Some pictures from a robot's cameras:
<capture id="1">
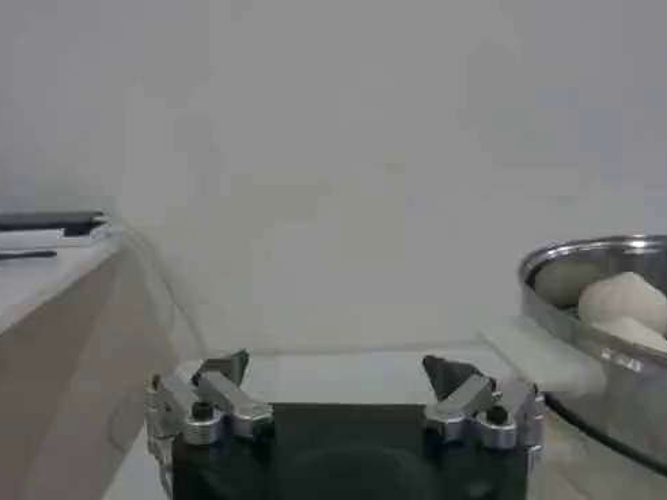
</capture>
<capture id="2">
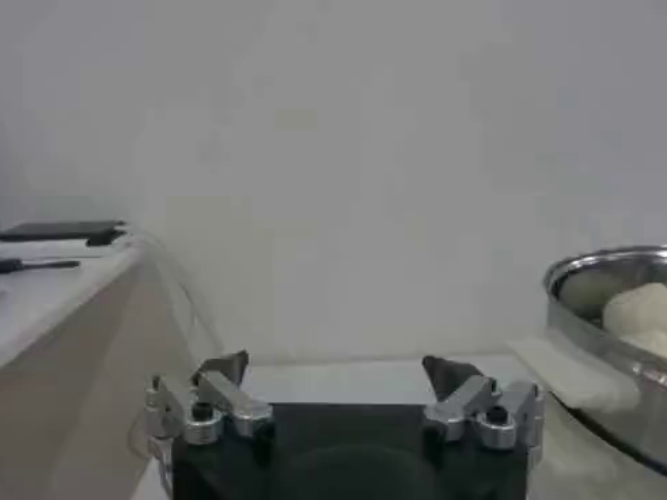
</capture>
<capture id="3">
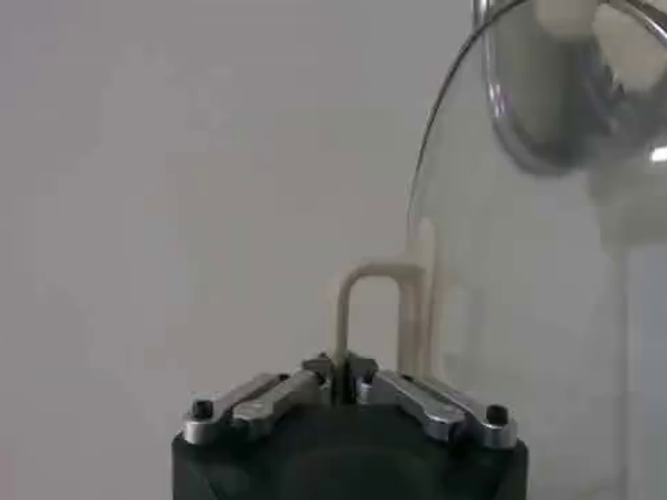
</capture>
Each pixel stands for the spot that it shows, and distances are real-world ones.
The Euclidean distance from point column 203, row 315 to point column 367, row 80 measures 36.9 cm.
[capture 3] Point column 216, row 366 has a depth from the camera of 60.4 cm.
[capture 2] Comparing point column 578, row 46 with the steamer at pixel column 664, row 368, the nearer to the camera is the steamer at pixel column 664, row 368.
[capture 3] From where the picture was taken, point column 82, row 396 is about 61.5 cm away.
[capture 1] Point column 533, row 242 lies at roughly 66.8 cm from the camera.
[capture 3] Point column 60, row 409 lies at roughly 61.9 cm from the camera.
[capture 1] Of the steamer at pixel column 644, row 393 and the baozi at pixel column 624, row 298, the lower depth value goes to the steamer.
